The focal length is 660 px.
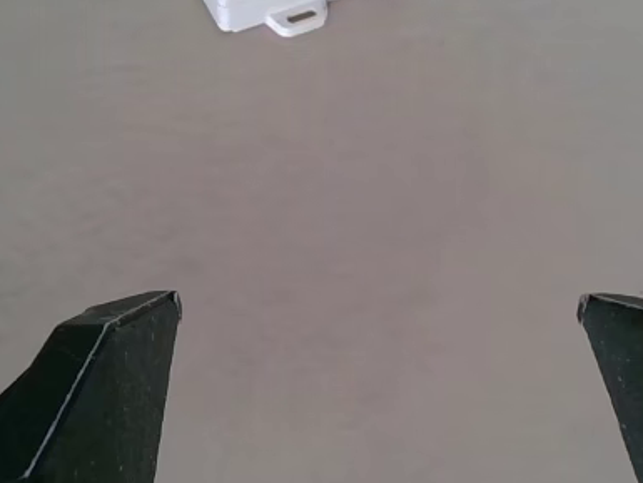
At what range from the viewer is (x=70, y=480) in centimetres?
6.3

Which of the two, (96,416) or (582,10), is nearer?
(96,416)

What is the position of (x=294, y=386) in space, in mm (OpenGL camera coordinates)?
(-8, -46, -211)

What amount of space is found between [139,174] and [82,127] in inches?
1.00

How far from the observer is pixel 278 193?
0.766 feet

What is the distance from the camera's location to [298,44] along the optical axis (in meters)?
0.256

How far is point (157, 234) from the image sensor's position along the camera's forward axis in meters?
0.220

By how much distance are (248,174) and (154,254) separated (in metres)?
0.044

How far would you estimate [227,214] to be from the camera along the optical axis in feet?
0.746

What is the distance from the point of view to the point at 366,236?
0.762 ft

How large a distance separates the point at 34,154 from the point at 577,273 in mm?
193

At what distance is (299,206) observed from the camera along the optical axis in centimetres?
23.3

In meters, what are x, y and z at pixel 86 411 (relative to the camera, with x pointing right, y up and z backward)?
(-0.024, -0.017, -0.067)

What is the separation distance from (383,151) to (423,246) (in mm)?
39

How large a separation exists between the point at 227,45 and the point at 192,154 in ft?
0.157

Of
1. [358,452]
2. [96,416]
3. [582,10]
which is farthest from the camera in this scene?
[582,10]

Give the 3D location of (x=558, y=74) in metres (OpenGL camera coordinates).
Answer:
(0.096, 0.068, -0.267)

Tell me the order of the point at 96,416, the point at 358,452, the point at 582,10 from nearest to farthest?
the point at 96,416
the point at 358,452
the point at 582,10

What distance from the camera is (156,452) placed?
0.092 meters

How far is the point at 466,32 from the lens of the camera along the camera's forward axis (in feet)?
0.875

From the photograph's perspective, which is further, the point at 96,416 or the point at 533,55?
the point at 533,55

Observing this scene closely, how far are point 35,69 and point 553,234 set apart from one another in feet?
0.635
